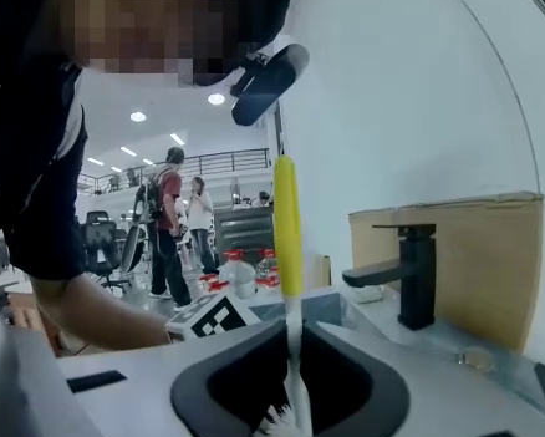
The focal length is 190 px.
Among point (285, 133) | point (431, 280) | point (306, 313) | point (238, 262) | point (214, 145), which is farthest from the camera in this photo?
point (214, 145)

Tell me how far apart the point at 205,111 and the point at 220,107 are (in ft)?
1.712

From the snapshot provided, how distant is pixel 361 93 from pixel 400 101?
0.211 m

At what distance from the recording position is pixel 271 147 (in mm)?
5898

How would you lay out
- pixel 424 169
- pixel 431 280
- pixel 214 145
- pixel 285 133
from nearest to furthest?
pixel 431 280 < pixel 424 169 < pixel 285 133 < pixel 214 145

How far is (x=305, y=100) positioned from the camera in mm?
1259

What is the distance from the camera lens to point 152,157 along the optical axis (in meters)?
6.151

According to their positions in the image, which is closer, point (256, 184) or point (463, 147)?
point (463, 147)

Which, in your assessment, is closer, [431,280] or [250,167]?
[431,280]

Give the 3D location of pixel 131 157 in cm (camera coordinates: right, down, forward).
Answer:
(-522.5, -226.5, 606.5)

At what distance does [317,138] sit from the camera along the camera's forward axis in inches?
42.61

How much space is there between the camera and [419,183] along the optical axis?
0.341 meters

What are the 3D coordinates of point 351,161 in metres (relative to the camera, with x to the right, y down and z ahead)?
(0.306, -0.231, 0.680)

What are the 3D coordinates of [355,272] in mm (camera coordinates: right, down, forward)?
(115, 75, 237)

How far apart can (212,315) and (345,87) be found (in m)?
0.847

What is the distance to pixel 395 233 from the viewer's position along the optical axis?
1.328 ft

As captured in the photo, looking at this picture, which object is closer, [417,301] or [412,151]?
[417,301]

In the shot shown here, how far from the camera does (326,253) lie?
1.105 meters

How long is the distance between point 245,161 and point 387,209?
620.9 cm

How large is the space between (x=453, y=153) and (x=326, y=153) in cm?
75.5

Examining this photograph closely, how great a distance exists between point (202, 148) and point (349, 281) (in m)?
6.941

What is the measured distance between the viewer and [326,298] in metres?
0.443

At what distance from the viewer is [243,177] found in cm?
626.5
